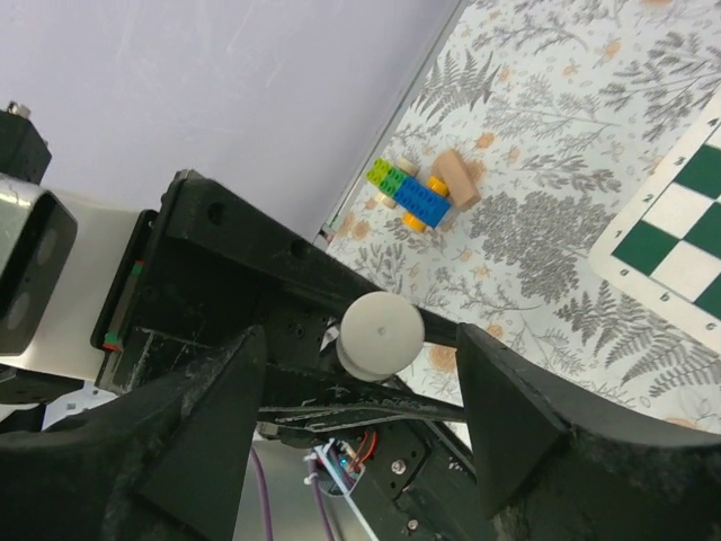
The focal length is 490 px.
How far away from the viewer does the spot at pixel (468, 23) sit?
A) 62 centimeters
B) 118 centimeters
Answer:
A
What's the distance to the spot at pixel (404, 254) from the camera position?
A) 34 centimeters
B) 58 centimeters
Answer:
B
Please verify whether the lens is less than 85 centimeters from the spot at pixel (362, 264).
A) No
B) Yes
Answer:
B
What's the distance to the spot at pixel (608, 165) from the camera position?
A) 44 centimeters
B) 28 centimeters
Answer:
A
Does the spot at pixel (409, 201) sit beyond the 35 centimeters mark from the camera?
A) No
B) Yes
Answer:
B
farther from camera: the spot at pixel (91, 233) or the spot at pixel (300, 224)?
A) the spot at pixel (91, 233)
B) the spot at pixel (300, 224)
Answer:
B
